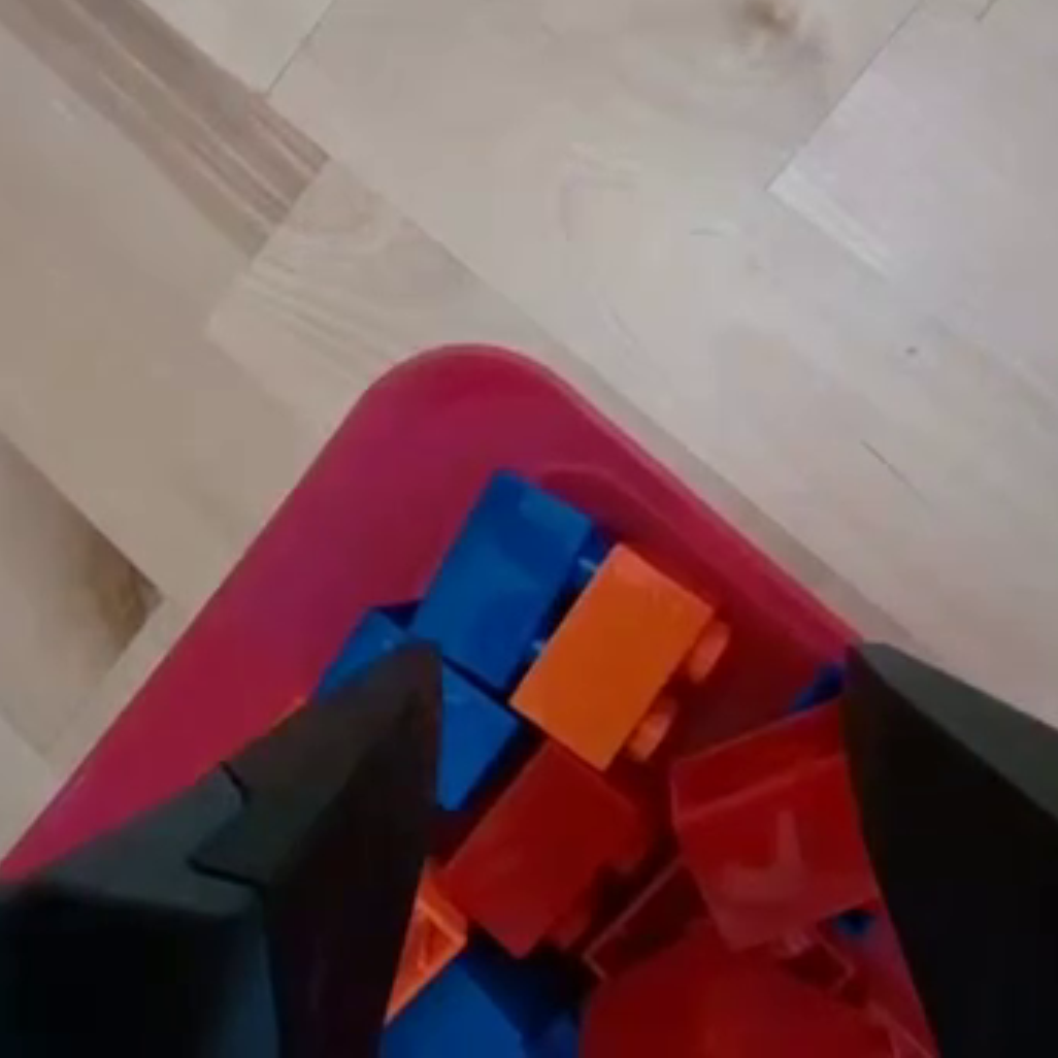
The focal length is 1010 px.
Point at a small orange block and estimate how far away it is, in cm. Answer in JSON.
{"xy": [620, 645], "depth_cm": 15.2}
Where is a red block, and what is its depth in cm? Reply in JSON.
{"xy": [558, 836], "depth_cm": 15.7}
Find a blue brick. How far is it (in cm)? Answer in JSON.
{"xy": [524, 552], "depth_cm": 15.6}
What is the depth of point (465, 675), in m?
0.159
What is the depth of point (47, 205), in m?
0.222
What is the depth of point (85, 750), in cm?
21.5
